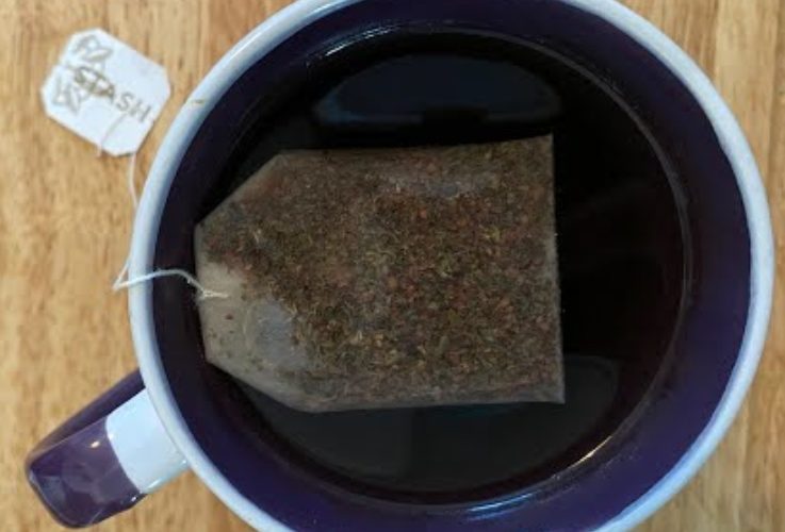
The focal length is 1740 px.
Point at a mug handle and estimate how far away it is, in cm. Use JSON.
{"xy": [104, 456], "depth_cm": 32.0}
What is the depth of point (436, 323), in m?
0.353
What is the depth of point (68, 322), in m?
0.375
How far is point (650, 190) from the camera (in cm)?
35.9
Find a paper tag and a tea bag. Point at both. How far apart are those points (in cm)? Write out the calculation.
Paper tag: pixel (105, 92), depth ≈ 37.7 cm
Tea bag: pixel (390, 278), depth ≈ 35.2 cm
Offset across the image ≈ 7.3 cm
Depth offset = 37.7 - 35.2 = 2.5 cm
Straight-line distance = √(offset across the image² + depth offset²) = √(7.3² + 2.5²) = 7.7 cm
